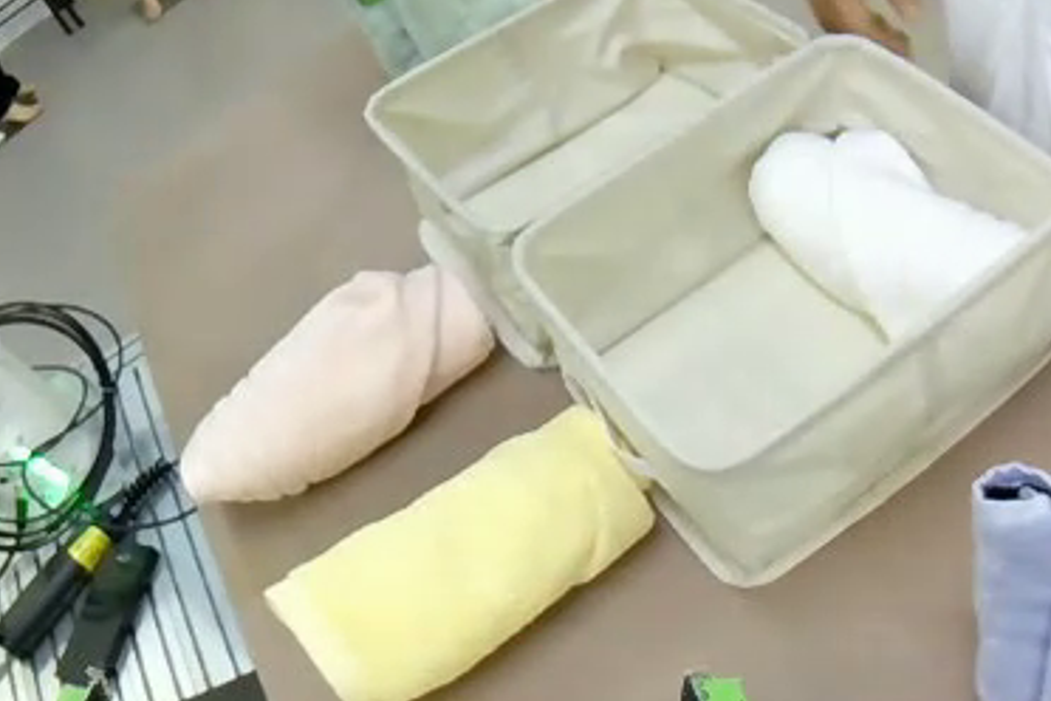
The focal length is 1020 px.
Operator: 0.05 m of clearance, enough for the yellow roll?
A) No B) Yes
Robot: A
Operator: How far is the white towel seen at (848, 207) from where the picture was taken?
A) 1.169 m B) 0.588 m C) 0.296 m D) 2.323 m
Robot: B
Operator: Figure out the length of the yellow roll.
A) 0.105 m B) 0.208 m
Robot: B
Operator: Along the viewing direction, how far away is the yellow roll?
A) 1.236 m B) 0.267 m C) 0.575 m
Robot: C
